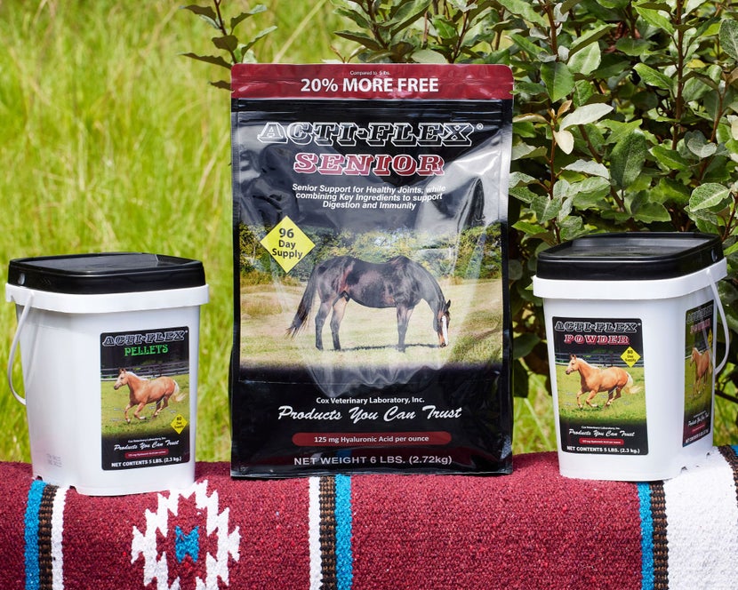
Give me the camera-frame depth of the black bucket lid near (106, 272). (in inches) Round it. 52 in
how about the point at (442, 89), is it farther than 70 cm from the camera Yes
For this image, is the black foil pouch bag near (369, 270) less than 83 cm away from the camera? No
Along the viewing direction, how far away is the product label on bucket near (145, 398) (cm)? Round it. 134 cm
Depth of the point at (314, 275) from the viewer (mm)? 1414 mm
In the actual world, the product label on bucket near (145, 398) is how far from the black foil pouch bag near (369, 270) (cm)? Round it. 25 cm
